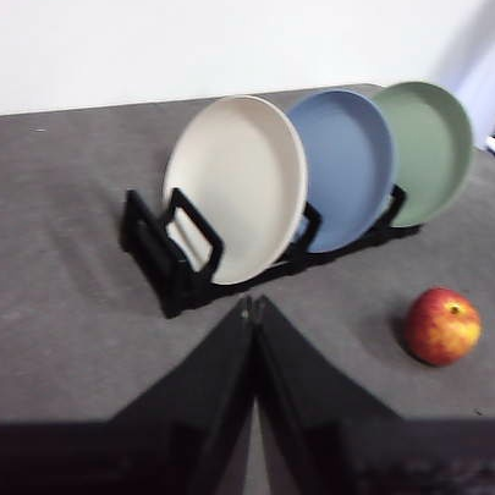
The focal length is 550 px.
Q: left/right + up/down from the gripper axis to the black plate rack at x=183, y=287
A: To center the black plate rack at x=183, y=287 on the tool axis, the gripper moves 7.0 cm left and 20.4 cm down.
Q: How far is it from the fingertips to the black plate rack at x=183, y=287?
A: The gap from the gripper tips to the black plate rack is around 43.6 cm.
